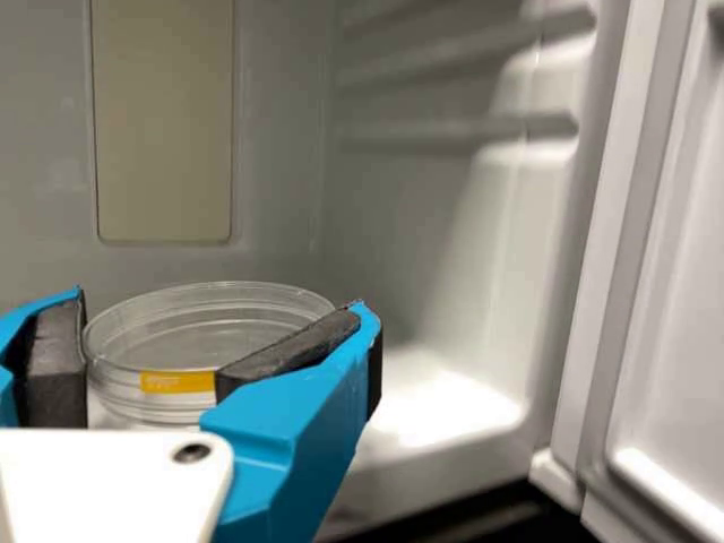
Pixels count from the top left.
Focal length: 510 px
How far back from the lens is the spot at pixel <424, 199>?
33 cm.

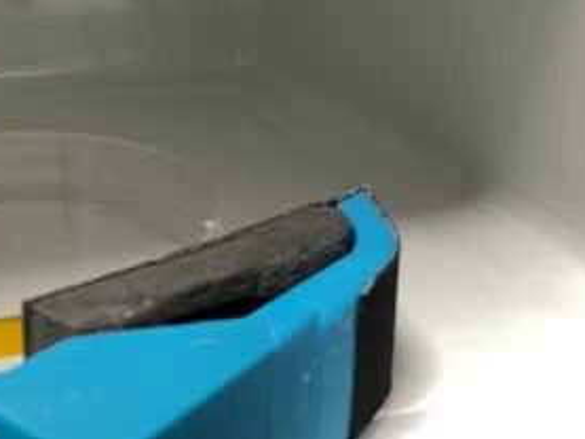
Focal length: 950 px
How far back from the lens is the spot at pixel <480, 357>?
19 cm.

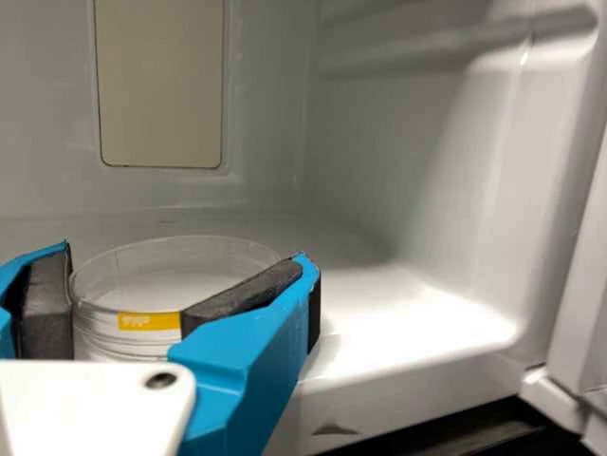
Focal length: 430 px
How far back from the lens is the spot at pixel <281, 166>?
41 cm.

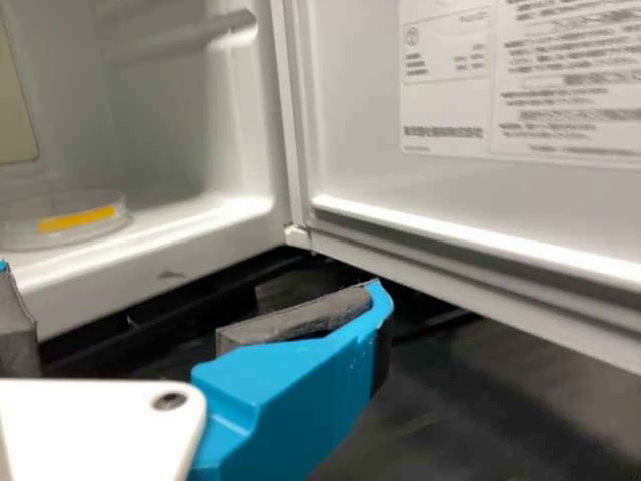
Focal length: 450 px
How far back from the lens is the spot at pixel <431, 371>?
26 cm.

